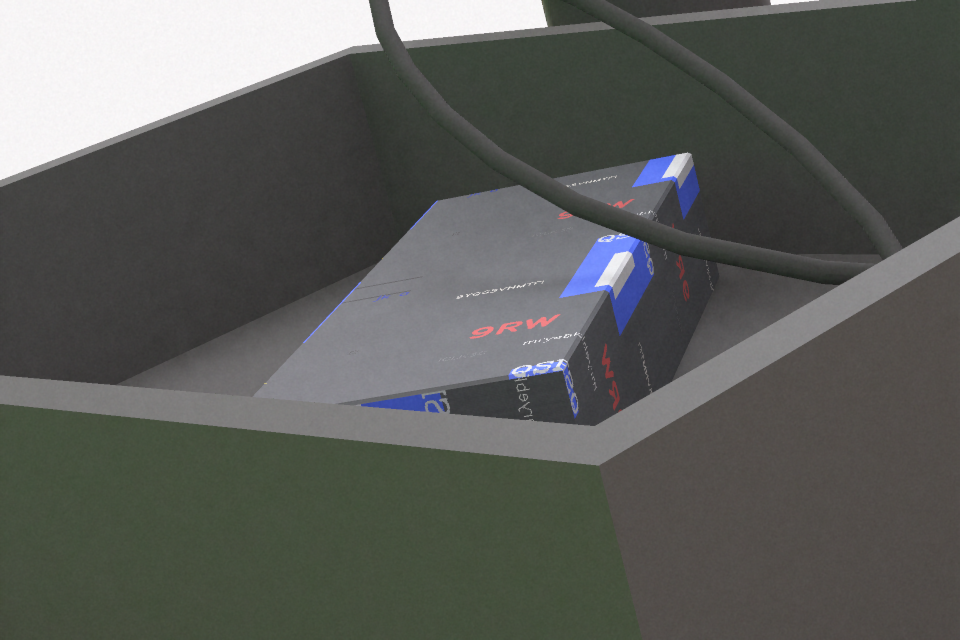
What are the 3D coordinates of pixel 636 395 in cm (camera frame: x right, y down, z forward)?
(3.7, 1.8, 54.1)

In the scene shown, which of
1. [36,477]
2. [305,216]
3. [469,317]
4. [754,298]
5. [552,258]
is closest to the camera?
[36,477]

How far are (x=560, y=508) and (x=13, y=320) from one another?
1.318 feet

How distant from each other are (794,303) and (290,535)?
0.894ft

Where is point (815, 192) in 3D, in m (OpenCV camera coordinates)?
(0.097, -0.037, 0.655)

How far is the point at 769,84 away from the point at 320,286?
0.193m

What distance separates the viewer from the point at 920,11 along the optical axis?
60.6 cm

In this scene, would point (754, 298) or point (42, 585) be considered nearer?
point (42, 585)

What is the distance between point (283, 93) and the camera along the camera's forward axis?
2.503 ft

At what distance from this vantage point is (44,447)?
1.404 ft

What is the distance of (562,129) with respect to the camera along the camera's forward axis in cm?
72.0

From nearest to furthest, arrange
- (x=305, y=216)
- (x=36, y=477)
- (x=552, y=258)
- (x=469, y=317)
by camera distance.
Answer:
1. (x=36, y=477)
2. (x=469, y=317)
3. (x=552, y=258)
4. (x=305, y=216)

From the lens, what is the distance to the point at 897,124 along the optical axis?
625mm

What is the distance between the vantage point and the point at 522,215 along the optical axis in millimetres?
628

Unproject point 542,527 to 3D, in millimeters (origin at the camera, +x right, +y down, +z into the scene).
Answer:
(9, 30, 330)

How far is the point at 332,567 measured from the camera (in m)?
0.373

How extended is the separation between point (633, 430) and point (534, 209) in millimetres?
309

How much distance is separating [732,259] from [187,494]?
0.179m

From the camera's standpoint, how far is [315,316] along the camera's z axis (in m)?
0.741

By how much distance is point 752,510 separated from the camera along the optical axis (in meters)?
0.338

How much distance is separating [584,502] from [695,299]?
30.8cm
